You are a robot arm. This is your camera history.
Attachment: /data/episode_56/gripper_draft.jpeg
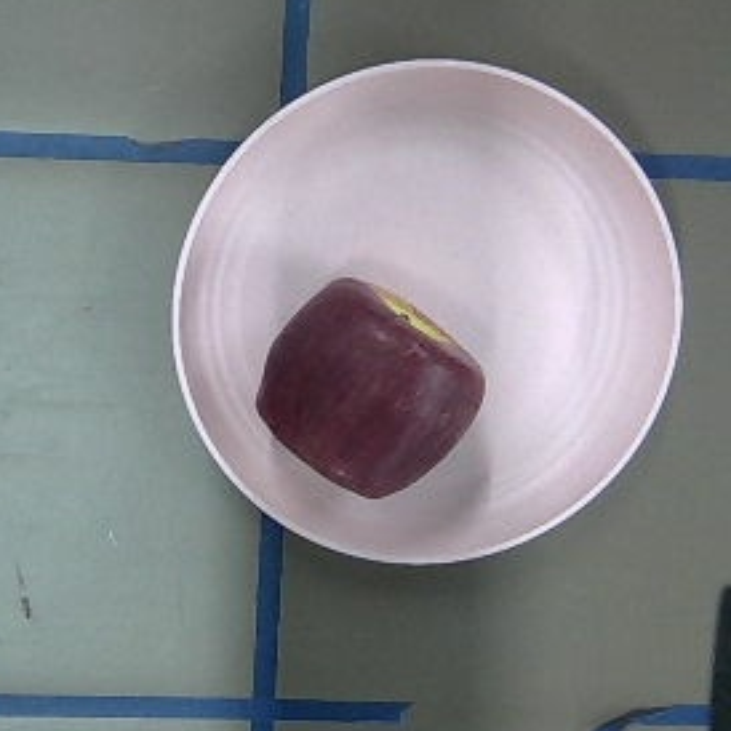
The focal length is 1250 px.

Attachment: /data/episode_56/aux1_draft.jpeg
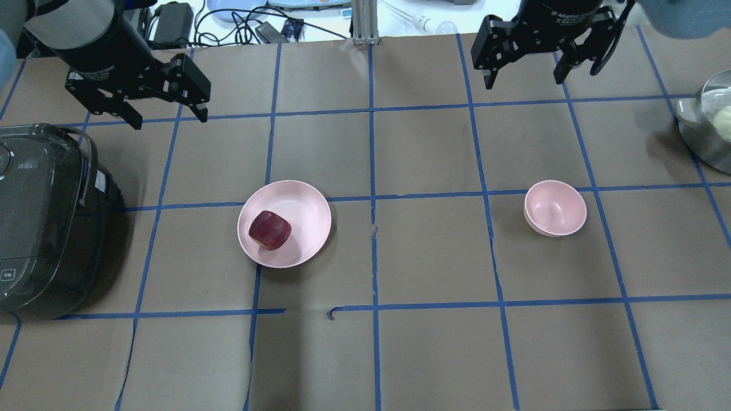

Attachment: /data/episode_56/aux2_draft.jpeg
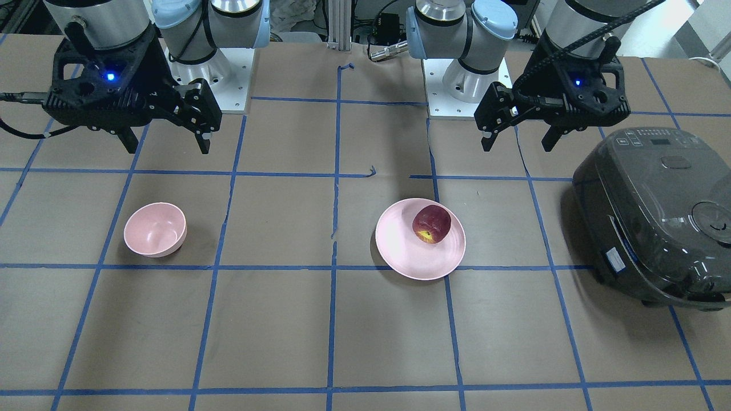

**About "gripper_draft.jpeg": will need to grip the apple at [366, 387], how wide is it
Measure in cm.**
7.5 cm

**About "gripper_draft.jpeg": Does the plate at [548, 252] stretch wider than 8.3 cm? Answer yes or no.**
yes

